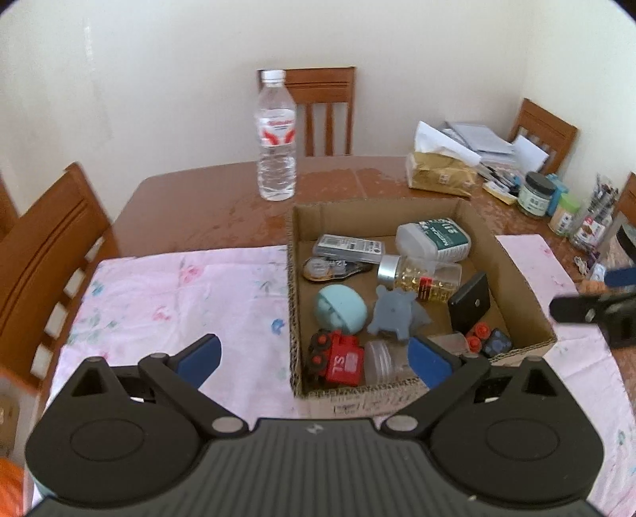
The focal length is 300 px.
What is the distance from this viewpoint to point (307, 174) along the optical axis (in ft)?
1.84

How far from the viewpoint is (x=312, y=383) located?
24.4 centimetres

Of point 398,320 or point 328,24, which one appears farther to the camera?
point 328,24

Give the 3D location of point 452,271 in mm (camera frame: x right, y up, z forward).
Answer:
(143, -5, 286)

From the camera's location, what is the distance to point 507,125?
1.20 meters

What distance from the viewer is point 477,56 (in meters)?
0.94

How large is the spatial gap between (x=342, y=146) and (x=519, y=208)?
2.795 ft

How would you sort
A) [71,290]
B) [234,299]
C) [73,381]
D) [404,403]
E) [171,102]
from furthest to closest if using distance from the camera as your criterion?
[171,102] > [71,290] > [234,299] > [404,403] > [73,381]

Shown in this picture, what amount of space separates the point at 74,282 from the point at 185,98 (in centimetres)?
93.1

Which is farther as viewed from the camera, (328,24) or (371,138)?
(371,138)

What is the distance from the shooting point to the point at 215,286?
0.35 meters

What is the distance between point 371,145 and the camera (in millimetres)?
1253

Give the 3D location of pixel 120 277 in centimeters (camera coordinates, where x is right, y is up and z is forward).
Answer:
(-28.0, -1.5, 36.1)

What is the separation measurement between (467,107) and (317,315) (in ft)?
4.54

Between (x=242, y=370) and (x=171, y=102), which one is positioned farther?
(x=171, y=102)

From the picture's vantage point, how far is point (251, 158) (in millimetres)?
1222

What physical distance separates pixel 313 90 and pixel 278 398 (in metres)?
1.10

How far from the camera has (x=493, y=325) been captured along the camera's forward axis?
290 mm

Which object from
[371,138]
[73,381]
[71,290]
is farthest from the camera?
[371,138]

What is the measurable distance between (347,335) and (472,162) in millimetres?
395

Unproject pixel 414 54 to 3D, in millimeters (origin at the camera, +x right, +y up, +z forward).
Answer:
(422, 896, 958)

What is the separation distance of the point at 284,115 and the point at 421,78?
101.3 centimetres

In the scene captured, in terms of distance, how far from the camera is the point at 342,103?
1.06 meters
